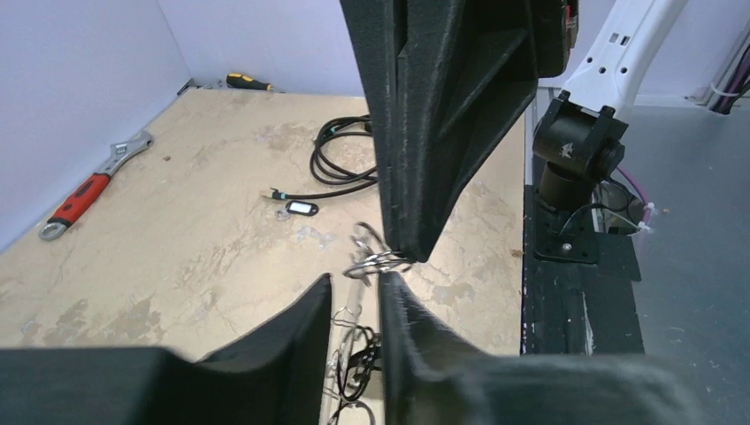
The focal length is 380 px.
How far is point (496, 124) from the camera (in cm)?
12.9
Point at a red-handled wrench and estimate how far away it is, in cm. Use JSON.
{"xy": [126, 150], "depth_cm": 67.0}
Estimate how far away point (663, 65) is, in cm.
61.0
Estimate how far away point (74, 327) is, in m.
0.444
